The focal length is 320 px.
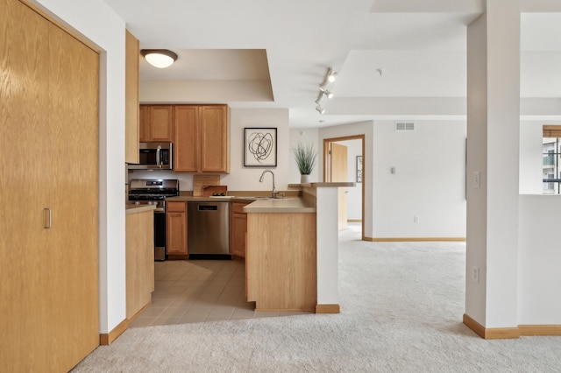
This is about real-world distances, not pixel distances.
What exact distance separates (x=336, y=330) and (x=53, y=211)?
6.21ft

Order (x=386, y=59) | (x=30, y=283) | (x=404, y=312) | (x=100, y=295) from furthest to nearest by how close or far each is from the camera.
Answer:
(x=386, y=59), (x=404, y=312), (x=100, y=295), (x=30, y=283)

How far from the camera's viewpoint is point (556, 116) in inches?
208

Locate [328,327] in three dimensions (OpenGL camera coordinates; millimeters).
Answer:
(343, -1015, -2291)

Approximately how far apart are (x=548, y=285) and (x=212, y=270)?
10.6 feet

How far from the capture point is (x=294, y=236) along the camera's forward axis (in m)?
2.61

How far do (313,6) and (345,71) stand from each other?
202 centimetres

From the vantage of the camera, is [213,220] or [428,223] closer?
[213,220]

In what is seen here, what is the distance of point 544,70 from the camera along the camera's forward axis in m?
4.00

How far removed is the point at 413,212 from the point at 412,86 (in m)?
2.30

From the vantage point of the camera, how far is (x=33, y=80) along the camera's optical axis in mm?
1510

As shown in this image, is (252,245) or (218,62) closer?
(252,245)

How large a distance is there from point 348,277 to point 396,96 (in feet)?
10.6

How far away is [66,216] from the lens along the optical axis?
5.68 ft

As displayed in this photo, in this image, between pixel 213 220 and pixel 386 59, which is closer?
pixel 386 59

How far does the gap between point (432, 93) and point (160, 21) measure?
4.29 meters

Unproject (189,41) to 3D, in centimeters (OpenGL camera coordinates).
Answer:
(-73, 116, -256)

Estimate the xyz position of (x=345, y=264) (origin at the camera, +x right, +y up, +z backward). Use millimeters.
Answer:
(848, -1019, -4148)

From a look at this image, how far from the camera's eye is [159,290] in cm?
316

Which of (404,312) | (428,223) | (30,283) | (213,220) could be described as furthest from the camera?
(428,223)

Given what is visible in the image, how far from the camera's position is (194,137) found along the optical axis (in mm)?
4629

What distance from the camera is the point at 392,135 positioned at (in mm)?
5793

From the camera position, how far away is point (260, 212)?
8.56 feet
